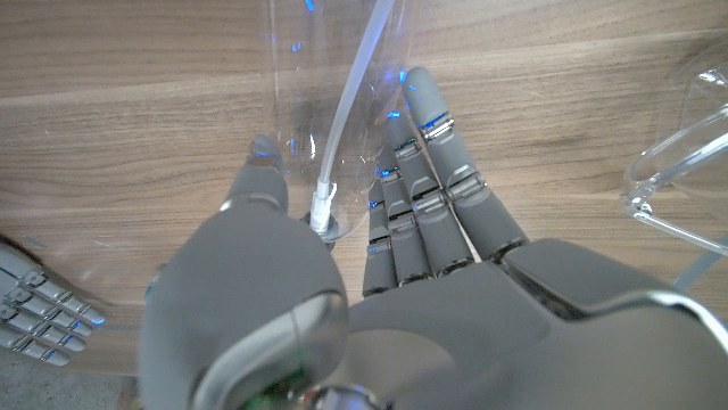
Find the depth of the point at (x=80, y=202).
About 27.2 cm
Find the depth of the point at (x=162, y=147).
About 22.0 cm
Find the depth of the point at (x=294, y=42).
About 15.8 cm
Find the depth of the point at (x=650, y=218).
About 12.5 cm
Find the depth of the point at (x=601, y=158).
About 19.3 cm
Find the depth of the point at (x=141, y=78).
About 18.5 cm
